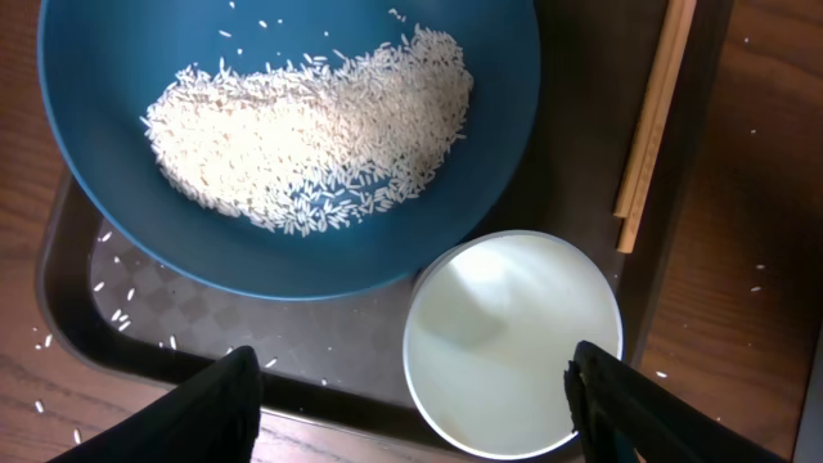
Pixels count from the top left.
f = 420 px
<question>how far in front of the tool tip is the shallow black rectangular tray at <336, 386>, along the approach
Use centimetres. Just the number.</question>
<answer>9.3</answer>
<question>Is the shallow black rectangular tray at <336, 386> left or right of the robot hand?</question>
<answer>left</answer>
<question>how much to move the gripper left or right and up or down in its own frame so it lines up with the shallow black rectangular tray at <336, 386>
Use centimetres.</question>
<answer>left by 3.8, then down by 9.5</answer>
